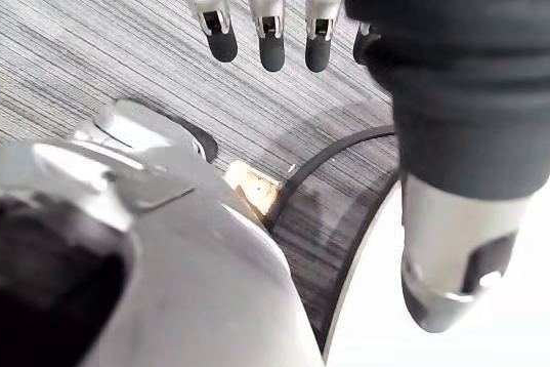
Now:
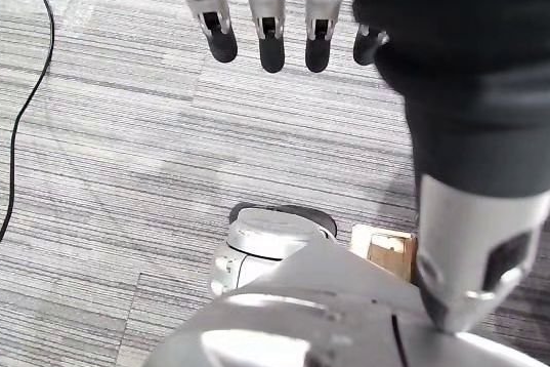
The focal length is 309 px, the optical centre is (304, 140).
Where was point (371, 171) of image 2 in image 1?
[267, 121]
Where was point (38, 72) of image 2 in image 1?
out of view
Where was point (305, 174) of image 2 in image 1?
[209, 101]
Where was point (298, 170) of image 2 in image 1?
[203, 95]
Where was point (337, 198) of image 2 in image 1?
[229, 132]
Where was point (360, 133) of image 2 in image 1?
[271, 85]
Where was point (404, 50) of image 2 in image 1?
on the gripper
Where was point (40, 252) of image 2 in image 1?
out of view
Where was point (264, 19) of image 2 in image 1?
on the gripper
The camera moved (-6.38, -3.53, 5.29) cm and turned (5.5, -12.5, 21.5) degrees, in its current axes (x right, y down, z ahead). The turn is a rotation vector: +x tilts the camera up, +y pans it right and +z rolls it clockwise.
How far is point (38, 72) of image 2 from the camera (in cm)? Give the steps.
Match in image 1: out of view, so can't triangulate
Estimated depth ≈ 67.0 cm
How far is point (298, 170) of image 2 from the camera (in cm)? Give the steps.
Match in image 1: (203, 95)
Lens distortion: small
With the camera's turn undone = (203, 95) rotated by (-5.5, 12.5, -21.5) degrees = (269, 152)
Disparity in x = 269 − 298 = -29 px
Pixels from centre = 269 − 304 = -35 px
Depth = (focal length × move right − pixels from centre × move ahead) / disparity = (309 × (-6.38) − (-35) × 5.29) / (-29) = (-1971.42 − (-185.15)) / (-29) = -1786.27 / (-29) = 61.6 cm
